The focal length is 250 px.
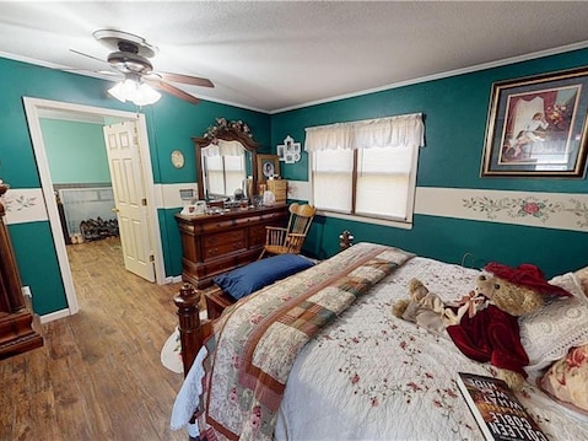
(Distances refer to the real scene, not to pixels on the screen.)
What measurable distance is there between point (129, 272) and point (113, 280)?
26 cm

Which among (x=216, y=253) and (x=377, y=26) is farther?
(x=216, y=253)

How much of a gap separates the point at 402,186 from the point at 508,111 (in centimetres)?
114

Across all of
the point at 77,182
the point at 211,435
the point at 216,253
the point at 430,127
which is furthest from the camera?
the point at 77,182

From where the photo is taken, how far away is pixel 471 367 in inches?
36.5

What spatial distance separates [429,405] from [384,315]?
0.49m

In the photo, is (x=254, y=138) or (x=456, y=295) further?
(x=254, y=138)

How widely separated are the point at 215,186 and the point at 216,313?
2105 mm

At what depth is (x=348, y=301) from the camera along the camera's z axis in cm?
128

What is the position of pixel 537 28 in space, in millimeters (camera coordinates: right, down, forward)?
(1635, -1281, 1584)

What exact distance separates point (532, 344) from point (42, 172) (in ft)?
11.6

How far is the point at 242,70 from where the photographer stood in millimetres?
2354

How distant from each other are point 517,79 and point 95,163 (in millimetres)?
6638

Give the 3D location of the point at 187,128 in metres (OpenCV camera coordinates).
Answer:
(-1.27, -1.12, 3.14)

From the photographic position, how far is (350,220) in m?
3.38

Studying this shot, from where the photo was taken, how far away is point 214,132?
3.29 metres

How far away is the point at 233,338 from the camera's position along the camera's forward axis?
1104mm

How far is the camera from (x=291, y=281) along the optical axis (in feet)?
5.01

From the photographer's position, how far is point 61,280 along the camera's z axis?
2.55 metres

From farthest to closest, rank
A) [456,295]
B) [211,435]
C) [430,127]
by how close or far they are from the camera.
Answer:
1. [430,127]
2. [456,295]
3. [211,435]

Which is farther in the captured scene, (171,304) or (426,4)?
(171,304)

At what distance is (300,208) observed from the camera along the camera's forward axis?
356cm

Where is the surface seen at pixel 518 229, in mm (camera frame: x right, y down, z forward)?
(2061, 76, 2170)
